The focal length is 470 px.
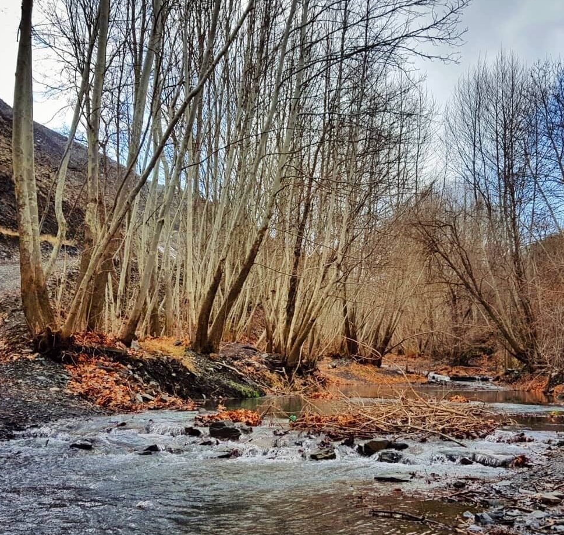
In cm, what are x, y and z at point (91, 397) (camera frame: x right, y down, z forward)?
(-285, 194, 702)

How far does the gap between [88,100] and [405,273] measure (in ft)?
45.0

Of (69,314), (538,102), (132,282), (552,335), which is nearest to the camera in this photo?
(69,314)

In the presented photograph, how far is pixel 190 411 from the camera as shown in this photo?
766 centimetres

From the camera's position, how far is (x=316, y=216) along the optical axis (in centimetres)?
1413

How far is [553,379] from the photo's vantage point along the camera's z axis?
43.2 ft

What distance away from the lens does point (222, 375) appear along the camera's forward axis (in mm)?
10453

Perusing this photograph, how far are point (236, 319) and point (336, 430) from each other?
976cm

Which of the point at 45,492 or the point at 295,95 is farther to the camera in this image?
the point at 295,95

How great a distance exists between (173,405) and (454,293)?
1560 centimetres

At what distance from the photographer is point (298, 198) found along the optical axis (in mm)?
13684

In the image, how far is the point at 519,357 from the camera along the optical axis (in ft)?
52.1

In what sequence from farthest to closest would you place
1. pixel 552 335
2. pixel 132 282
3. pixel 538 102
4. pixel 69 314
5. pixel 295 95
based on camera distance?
pixel 132 282, pixel 538 102, pixel 552 335, pixel 295 95, pixel 69 314

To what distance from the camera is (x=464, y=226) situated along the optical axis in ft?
61.8

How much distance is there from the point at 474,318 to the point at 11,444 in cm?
2194

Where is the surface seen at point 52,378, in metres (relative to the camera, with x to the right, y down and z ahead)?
(-3.46, 1.68, 7.12)

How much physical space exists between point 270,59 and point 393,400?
8.75 m

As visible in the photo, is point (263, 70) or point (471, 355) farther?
point (471, 355)

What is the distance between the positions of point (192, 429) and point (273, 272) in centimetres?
923

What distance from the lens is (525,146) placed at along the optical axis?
16.4 meters

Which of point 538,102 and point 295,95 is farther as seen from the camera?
point 538,102

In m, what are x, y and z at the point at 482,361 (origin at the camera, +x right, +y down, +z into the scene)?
(10.18, 4.75, 23.49)

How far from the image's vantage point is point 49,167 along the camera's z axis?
2731 cm
